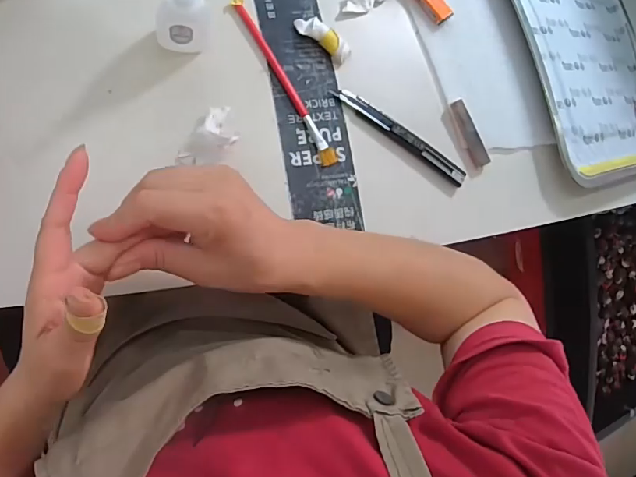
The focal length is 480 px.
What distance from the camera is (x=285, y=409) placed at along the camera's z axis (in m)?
0.272

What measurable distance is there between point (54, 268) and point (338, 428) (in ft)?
0.594

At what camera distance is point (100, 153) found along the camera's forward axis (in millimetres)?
344

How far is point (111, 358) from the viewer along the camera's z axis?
1.378 feet

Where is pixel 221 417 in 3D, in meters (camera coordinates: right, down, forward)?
(-0.053, 0.108, 0.270)

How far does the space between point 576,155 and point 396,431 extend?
1.263 feet

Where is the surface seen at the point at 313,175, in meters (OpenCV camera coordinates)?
(-0.003, -0.051, 0.394)

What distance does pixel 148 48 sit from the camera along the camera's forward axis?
0.360 m

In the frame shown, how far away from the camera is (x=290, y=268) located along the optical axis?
0.292 metres

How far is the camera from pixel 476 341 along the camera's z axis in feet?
1.092

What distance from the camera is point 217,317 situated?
481 millimetres

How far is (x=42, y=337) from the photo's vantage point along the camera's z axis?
0.720 ft

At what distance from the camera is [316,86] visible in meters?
0.399

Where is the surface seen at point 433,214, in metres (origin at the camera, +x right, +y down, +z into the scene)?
(0.105, -0.020, 0.424)
